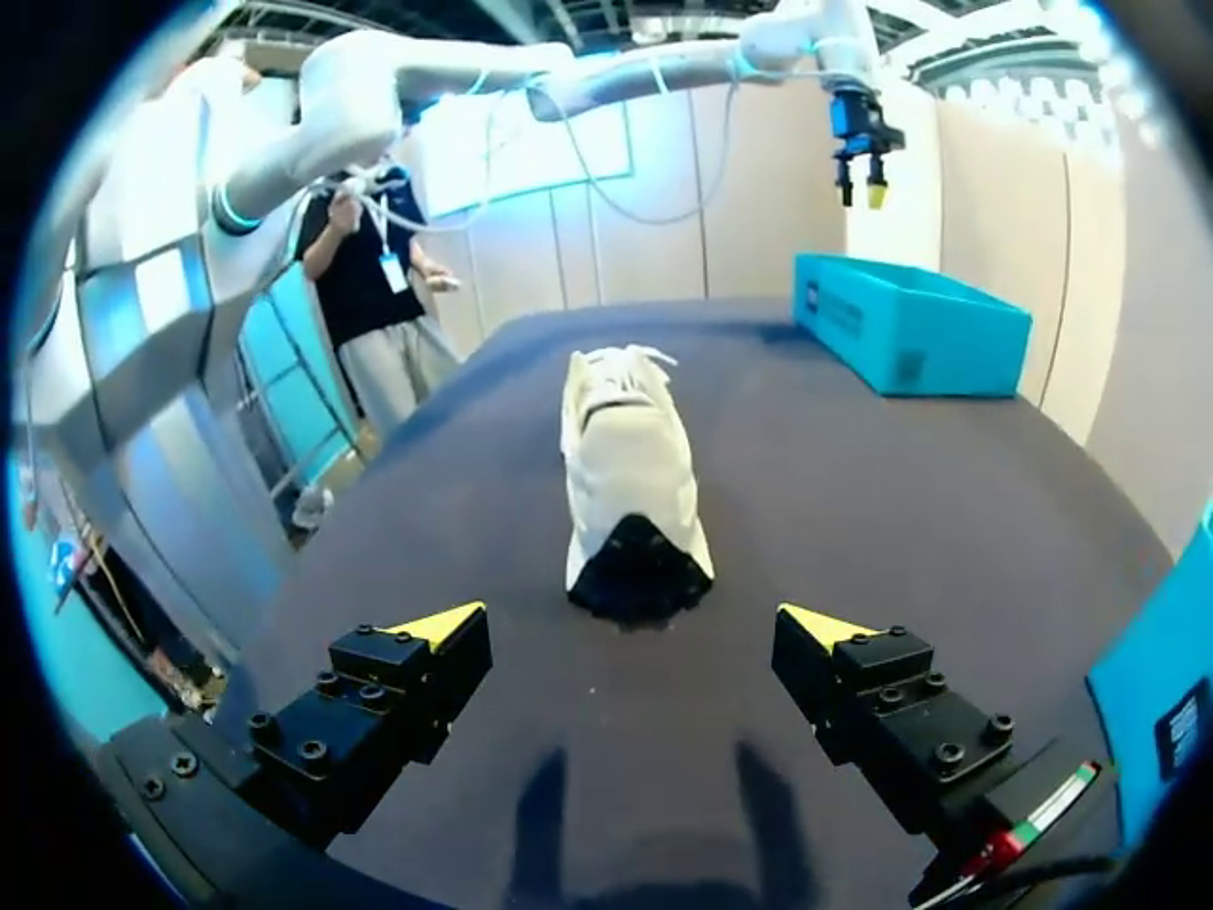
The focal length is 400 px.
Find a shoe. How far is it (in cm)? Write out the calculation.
Location: (637, 567)
Edges: (566, 485), (695, 481)
Size in the image = sqrt((695 - 566)^2 + (485 - 481)^2) = 129 px
Real size ≈ 6.7 cm
Distance = focal length * real size / size in the image = 400 * 6.7 / 129 = 20.8 cm
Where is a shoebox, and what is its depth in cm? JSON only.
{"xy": [920, 332], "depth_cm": 37.5}
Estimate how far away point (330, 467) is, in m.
1.88
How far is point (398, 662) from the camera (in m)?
0.07
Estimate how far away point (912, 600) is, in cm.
20.3
